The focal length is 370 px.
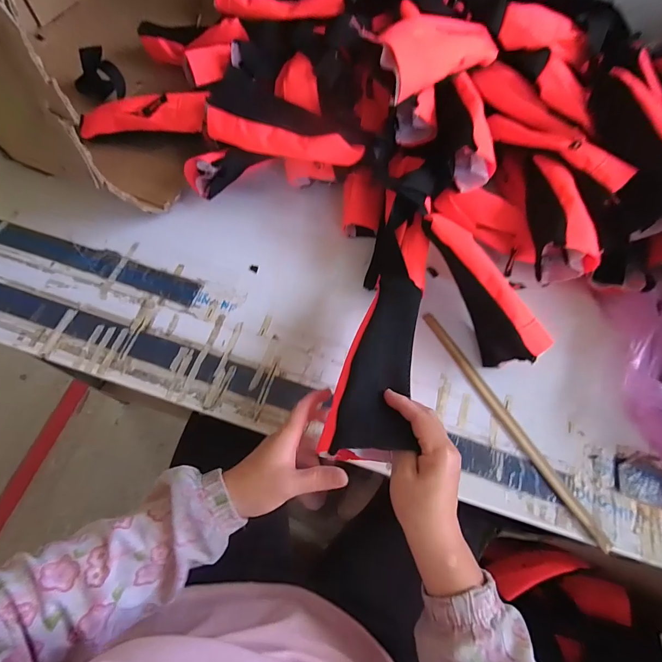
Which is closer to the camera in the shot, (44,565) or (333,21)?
(44,565)

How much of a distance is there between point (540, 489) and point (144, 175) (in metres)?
0.730

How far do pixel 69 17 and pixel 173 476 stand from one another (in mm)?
965

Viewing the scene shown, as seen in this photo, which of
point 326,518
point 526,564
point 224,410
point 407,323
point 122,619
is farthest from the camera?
point 326,518

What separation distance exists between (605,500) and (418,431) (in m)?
0.293

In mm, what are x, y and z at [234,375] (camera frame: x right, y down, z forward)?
(-128, 59, 497)

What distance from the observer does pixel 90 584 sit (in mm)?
289

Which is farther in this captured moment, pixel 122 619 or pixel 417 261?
pixel 417 261

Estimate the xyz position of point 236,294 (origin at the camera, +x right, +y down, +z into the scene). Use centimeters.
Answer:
(-13.9, -5.3, 54.6)

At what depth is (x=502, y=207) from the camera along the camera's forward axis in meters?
0.546

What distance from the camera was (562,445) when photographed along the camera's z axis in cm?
47.9

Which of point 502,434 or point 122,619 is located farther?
point 502,434

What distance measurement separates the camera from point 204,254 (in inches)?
22.41

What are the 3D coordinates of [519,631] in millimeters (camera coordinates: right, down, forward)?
(150, 240, 303)

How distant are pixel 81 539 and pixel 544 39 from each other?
2.653 feet

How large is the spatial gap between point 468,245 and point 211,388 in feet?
1.237

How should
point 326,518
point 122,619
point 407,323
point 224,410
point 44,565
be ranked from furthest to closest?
point 326,518 → point 224,410 → point 407,323 → point 122,619 → point 44,565

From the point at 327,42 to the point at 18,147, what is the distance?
47.0cm

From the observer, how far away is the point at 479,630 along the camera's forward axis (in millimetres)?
292

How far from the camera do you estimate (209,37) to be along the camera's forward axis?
24.61 inches

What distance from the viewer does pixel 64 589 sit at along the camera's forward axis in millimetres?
285

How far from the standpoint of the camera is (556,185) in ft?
1.656

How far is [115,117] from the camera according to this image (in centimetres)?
58.0
